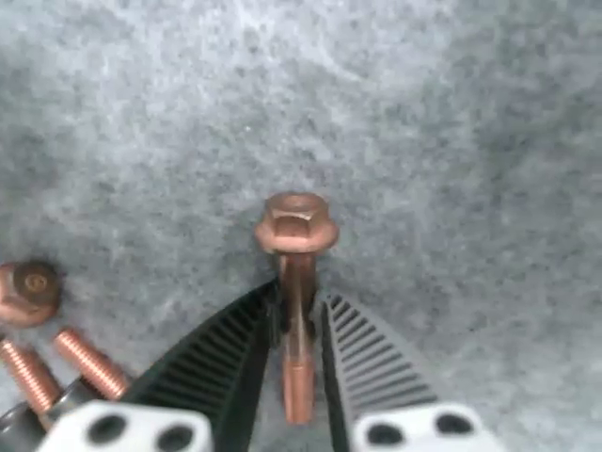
A straight line from the spot at pixel 39,142 to the copper bolt at 296,283 would be 79 millimetres long.
Relative to the camera, the copper bolt at 296,283 sits at a depth of 112 millimetres.
As for the spot at pixel 306,26 and the spot at pixel 418,286, the farther away is the spot at pixel 418,286.
